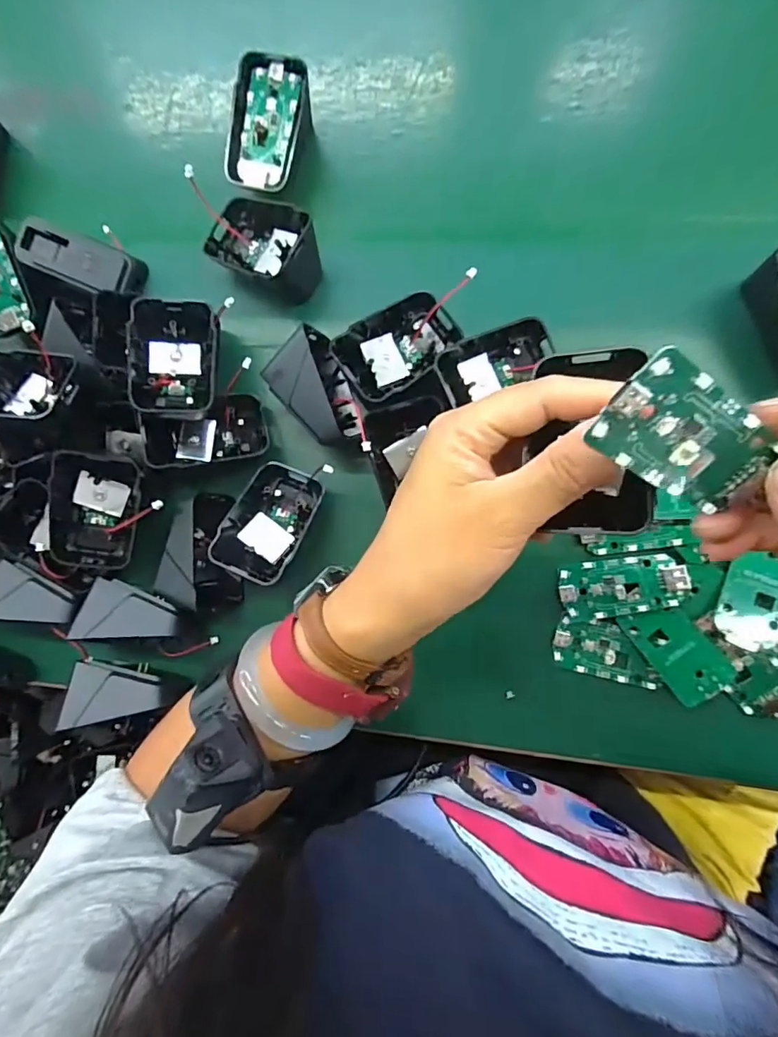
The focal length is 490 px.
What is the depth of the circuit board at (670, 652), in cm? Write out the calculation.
Opposite edges: (649, 613), (714, 697)
Actual size ≈ 5.8 cm
Size in pixels = √((714 - 649)² + (697 - 613)²) = 106 px
Distance from the camera = focal length × actual size / size in pixels = 490 × 5.8 / 106 = 26.8 cm
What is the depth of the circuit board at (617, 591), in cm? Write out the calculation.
Opposite edges: (558, 595), (692, 578)
Actual size ≈ 7.4 cm
Size in pixels = √((692 - 558)² + (595 - 578)²) = 135 px
Distance from the camera = focal length × actual size / size in pixels = 490 × 7.4 / 135 = 26.9 cm
